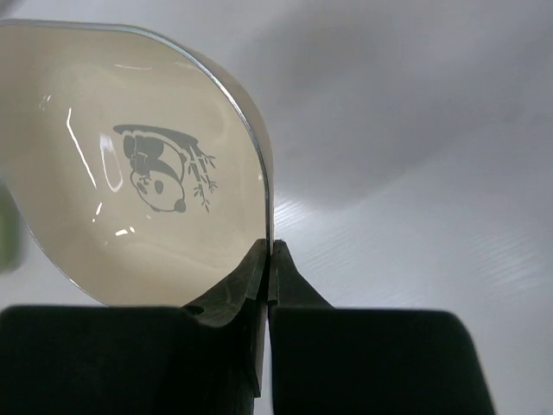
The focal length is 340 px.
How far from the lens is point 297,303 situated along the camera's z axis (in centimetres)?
8.0

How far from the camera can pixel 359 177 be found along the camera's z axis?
0.301 metres

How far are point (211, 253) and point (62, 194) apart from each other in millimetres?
96

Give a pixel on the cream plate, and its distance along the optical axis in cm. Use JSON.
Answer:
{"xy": [130, 173], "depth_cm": 19.7}

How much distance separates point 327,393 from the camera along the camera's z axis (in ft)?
0.096

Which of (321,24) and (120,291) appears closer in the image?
(120,291)

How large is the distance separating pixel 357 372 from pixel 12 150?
0.718 ft

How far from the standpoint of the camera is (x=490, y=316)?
0.293 metres

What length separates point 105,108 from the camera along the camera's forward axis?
0.610 ft

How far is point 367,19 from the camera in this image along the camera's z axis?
274 mm

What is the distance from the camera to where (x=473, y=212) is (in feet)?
0.922

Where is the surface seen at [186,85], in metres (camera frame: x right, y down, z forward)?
(-0.049, -0.059, 0.167)

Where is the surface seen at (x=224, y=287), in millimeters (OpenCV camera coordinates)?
(-16, 22, 91)

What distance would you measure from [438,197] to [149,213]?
0.227m

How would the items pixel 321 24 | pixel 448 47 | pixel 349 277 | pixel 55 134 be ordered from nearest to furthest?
1. pixel 55 134
2. pixel 448 47
3. pixel 321 24
4. pixel 349 277

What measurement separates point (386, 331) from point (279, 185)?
0.957 ft

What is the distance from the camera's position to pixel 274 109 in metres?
0.310

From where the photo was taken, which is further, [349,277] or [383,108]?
[349,277]
